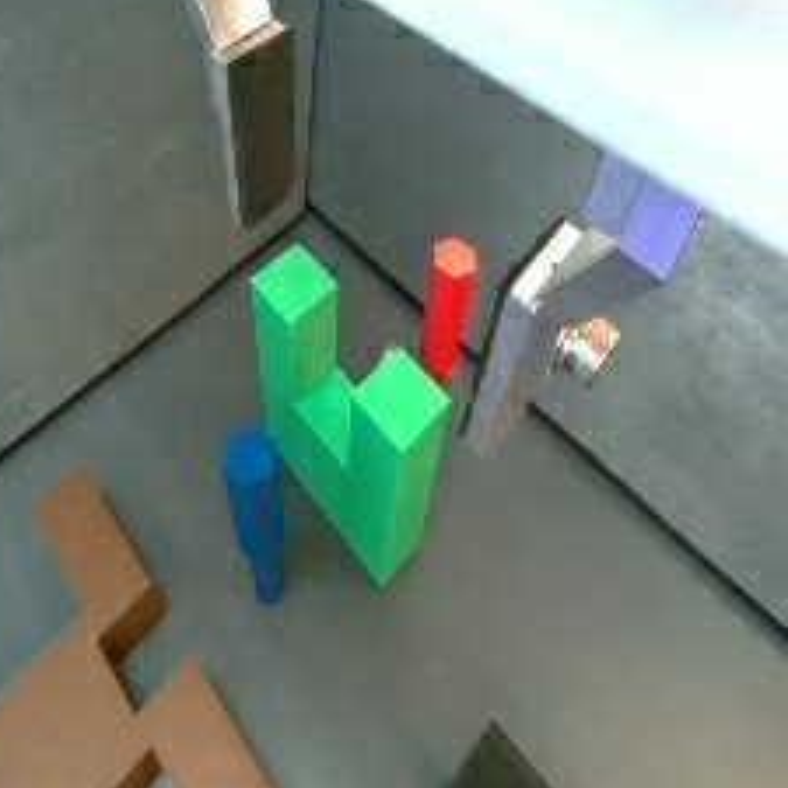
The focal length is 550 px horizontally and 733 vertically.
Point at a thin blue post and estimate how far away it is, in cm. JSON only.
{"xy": [250, 453], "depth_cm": 21.5}
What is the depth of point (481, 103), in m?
0.34
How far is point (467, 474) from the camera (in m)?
0.33
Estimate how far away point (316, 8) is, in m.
0.40
